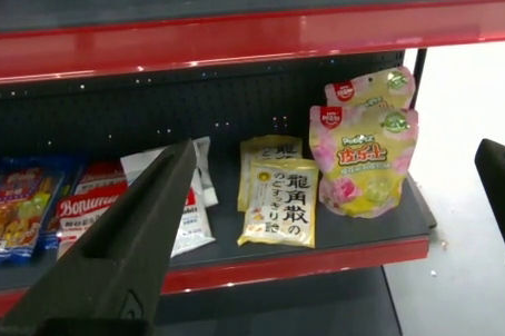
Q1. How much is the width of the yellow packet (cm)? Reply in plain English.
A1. The real width of the yellow packet is roughly 12 centimetres.

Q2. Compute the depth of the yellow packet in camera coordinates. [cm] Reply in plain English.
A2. The scene depth at the yellow packet is 69 centimetres.

